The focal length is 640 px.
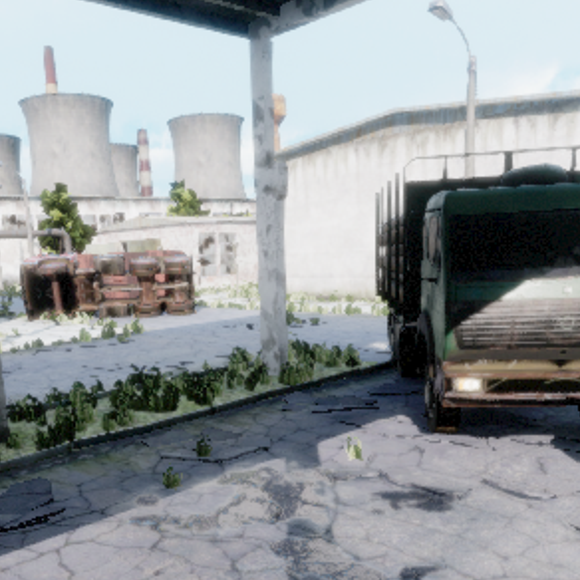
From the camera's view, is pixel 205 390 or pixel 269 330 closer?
pixel 205 390

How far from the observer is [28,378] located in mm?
15843

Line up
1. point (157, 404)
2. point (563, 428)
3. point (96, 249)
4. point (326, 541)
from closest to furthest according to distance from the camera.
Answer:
point (326, 541) < point (563, 428) < point (157, 404) < point (96, 249)

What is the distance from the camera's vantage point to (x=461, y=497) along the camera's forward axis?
7631 millimetres

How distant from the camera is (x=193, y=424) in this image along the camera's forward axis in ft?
36.5

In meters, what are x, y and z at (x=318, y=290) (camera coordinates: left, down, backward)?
(-1.42, 0.30, -35.96)

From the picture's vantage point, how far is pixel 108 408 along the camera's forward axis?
12.4m

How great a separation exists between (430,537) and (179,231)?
41046 mm

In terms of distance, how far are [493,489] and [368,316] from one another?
19.2 meters

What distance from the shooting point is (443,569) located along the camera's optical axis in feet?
19.3

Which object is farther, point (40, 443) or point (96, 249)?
point (96, 249)

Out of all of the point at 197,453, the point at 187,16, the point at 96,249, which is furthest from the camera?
the point at 96,249

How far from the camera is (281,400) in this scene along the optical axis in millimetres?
12771

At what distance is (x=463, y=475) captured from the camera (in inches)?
329

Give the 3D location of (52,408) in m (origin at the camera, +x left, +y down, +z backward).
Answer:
(4.92, 2.47, -12.45)

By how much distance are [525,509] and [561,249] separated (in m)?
5.34

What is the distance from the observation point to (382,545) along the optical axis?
638cm

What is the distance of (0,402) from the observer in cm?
1015

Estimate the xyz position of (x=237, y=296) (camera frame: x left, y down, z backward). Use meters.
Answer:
(3.33, 0.65, -38.46)

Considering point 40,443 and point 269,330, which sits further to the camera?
point 269,330

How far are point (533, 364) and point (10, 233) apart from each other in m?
48.8

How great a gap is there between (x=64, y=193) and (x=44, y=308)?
89.2ft

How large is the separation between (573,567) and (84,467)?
20.9ft
